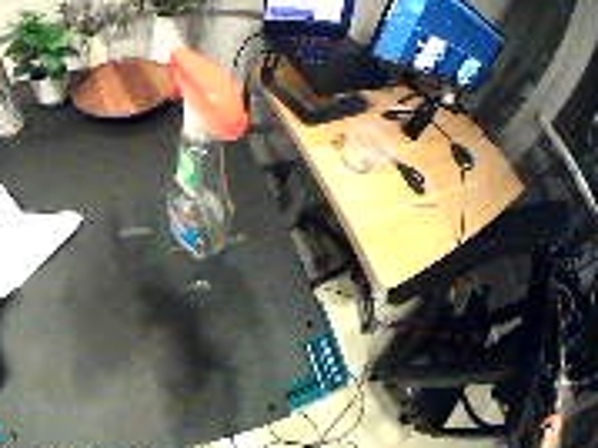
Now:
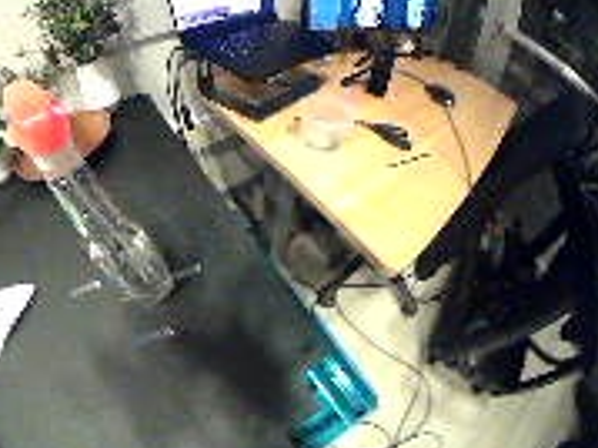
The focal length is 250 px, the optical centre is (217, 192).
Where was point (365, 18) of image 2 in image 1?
[423, 60]
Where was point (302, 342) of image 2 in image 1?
[308, 319]
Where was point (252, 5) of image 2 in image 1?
[332, 16]
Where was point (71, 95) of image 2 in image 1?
[143, 41]
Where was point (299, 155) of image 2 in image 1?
[334, 167]
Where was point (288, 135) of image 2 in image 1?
[330, 147]
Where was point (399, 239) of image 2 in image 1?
[392, 266]
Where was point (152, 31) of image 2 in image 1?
[234, 6]
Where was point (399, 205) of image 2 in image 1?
[400, 238]
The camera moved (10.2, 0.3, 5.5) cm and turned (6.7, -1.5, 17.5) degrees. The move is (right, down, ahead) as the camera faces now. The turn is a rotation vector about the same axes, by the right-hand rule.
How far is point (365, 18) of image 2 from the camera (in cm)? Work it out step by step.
In image 1: (423, 60)
Lens distortion: too large to triangulate
Depth ≈ 75.7 cm
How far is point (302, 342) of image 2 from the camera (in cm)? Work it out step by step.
In image 1: (308, 319)
Lens distortion: too large to triangulate
Depth ≈ 25.7 cm
